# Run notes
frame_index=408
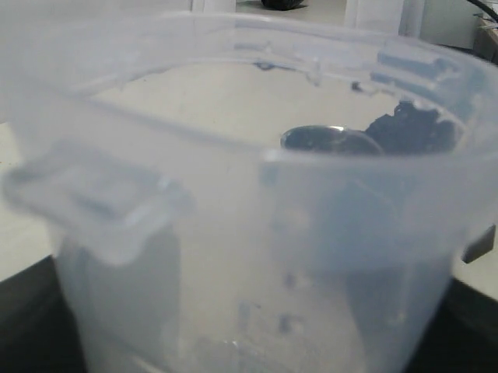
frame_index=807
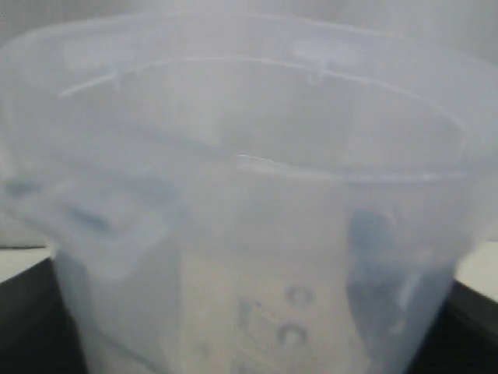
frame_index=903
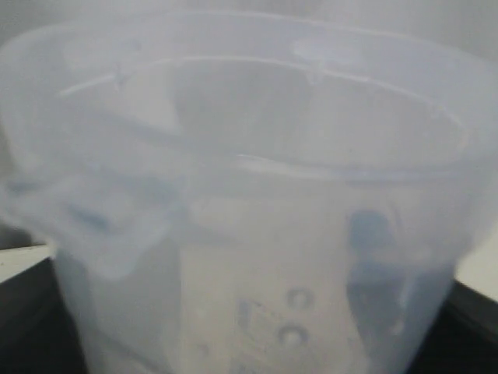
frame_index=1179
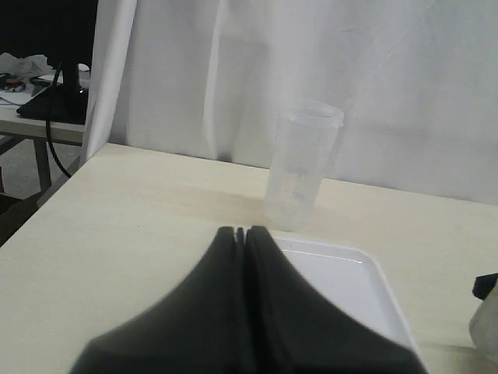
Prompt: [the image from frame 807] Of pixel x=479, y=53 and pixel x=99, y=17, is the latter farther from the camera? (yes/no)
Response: No.

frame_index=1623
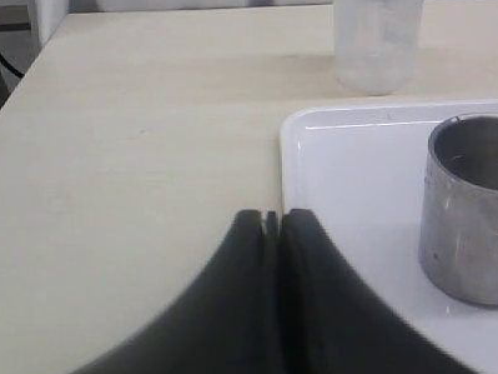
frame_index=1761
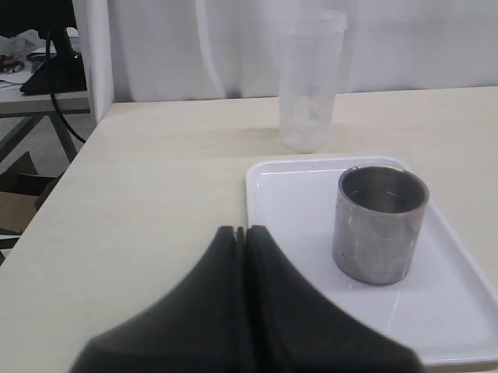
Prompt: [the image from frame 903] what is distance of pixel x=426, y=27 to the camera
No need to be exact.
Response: Approximately 27cm.

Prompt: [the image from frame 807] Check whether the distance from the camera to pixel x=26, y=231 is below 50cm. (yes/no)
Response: Yes.

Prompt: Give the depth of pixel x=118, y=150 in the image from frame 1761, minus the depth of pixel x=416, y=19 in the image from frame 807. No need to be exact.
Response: 28cm.

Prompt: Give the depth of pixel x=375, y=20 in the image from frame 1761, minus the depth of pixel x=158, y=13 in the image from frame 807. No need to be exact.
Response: 40cm.

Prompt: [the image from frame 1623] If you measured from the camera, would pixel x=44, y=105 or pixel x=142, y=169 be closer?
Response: Pixel x=142, y=169.

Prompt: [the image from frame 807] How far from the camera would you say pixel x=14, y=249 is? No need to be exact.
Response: Approximately 29cm.

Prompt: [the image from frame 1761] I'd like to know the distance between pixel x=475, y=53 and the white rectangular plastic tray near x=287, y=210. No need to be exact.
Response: Approximately 47cm.

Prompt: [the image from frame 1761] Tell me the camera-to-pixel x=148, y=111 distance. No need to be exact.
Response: Approximately 65cm.

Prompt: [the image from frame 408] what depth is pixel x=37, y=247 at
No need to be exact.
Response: Approximately 26cm.

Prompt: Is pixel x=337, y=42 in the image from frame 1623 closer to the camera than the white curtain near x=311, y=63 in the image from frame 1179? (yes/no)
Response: Yes.

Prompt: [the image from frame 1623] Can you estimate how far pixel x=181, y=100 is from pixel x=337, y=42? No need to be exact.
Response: Approximately 14cm.

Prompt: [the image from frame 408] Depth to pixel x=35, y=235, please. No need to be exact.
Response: Approximately 27cm.

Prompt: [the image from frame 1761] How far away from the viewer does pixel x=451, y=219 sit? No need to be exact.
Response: Approximately 40cm.

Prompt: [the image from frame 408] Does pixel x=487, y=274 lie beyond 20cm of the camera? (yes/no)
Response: Yes.

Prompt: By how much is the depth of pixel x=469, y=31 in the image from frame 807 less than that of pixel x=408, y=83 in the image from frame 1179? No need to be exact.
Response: 37cm.

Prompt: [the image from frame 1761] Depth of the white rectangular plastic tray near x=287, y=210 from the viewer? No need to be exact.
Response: Approximately 42cm.

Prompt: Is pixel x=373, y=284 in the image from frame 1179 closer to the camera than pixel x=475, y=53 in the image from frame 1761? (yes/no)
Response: Yes.

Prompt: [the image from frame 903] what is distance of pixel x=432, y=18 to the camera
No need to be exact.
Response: Approximately 27cm.

